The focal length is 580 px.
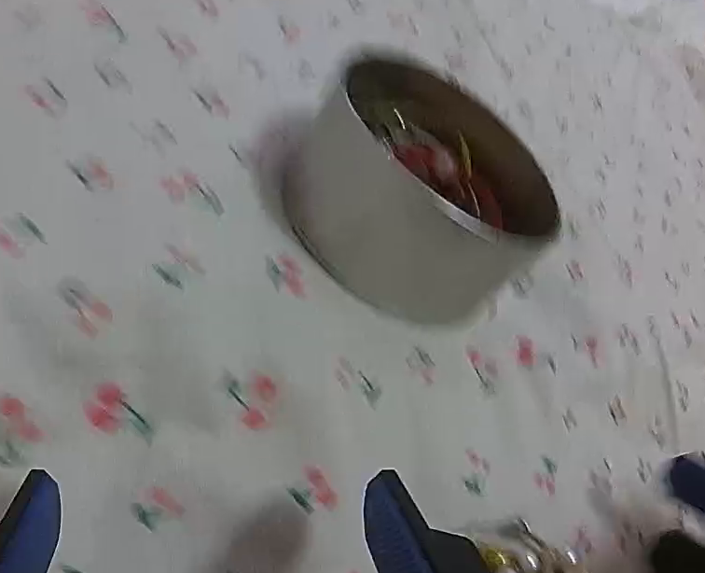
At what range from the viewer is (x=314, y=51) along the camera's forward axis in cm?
27.3

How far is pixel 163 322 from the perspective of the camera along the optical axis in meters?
0.151

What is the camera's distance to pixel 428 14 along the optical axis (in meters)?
0.354

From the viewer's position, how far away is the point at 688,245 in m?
0.353

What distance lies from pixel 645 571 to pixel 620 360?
95 mm

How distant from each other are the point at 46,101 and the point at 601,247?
0.270 m

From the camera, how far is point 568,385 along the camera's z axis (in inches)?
8.77

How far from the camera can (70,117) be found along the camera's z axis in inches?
6.70

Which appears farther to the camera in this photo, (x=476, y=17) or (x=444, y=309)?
(x=476, y=17)

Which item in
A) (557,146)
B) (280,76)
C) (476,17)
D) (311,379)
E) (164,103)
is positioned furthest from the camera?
(476,17)

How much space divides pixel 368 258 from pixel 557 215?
0.080 m

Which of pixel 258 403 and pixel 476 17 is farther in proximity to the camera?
pixel 476 17

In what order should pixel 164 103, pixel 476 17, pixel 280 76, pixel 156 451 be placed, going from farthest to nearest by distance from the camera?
pixel 476 17 → pixel 280 76 → pixel 164 103 → pixel 156 451

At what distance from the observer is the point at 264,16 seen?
270mm

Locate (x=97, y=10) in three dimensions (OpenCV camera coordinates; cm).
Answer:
(-9.8, -11.8, 20.2)

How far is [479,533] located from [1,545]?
0.457 ft

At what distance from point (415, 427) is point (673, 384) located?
0.564 feet

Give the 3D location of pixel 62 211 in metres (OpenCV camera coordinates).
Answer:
(-0.083, -0.023, 0.152)

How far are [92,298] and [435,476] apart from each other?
0.114 meters

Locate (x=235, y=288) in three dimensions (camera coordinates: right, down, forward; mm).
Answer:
(-35, 1, 169)

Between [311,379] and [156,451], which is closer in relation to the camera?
[156,451]

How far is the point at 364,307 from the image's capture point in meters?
0.192

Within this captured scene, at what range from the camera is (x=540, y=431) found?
20.1 centimetres
